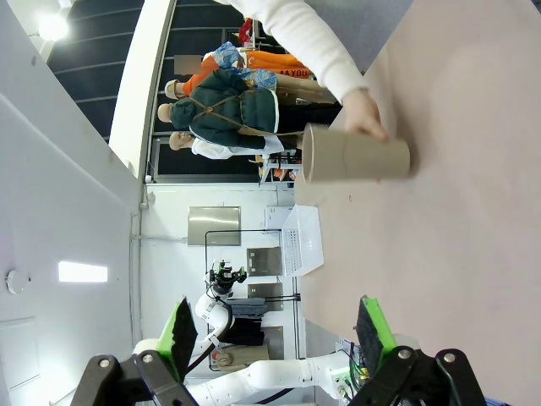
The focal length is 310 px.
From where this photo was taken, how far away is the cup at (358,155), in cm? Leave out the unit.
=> 43.4
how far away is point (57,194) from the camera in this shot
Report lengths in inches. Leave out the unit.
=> 78.3
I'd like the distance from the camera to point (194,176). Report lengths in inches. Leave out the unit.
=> 174.1
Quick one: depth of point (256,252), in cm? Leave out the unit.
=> 428.1
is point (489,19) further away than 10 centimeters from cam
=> Yes.
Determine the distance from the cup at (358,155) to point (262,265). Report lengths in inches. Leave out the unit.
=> 153.9
